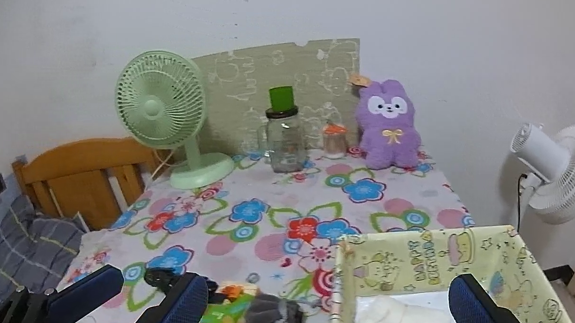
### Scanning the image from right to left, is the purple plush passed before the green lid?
yes

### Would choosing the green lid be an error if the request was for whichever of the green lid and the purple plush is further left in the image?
no

